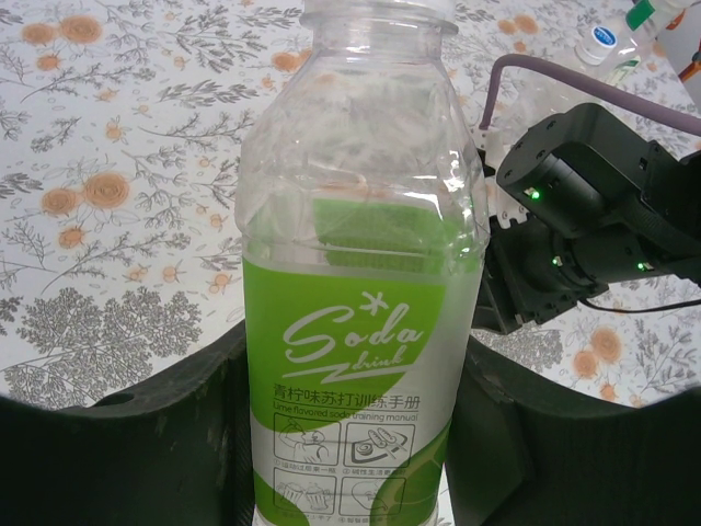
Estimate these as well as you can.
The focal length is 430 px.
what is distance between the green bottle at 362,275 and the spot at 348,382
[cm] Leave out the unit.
2.3
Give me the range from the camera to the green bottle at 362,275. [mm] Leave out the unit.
82
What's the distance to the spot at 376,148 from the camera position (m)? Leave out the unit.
0.084
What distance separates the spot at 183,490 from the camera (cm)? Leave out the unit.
7.1
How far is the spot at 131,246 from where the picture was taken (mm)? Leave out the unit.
402
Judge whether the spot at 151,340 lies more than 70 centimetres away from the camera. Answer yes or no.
No
